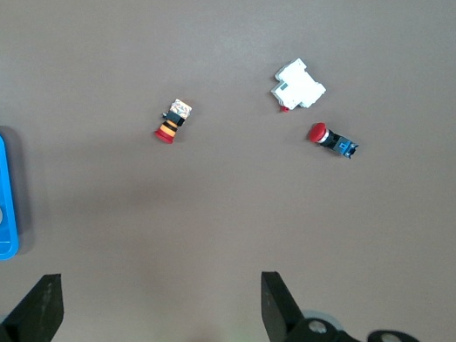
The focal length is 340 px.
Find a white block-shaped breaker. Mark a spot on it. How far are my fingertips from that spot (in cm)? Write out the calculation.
Where the fingertips would meet: at (162, 278), depth ≈ 16.4 cm
White block-shaped breaker: at (297, 88), depth ≈ 57.3 cm
Forward = object depth − fingertip depth = 57.3 − 16.4 = 40.9 cm
Right of the fingertips ≈ 20.4 cm
Down from the fingertips ≈ -17.4 cm
Straight-line distance = √(forward² + right² + down²) = √(40.9² + 20.4² + (-17.4)²) = 48.9 cm
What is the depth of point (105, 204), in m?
0.662
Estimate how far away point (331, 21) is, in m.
0.578
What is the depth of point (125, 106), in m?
0.621
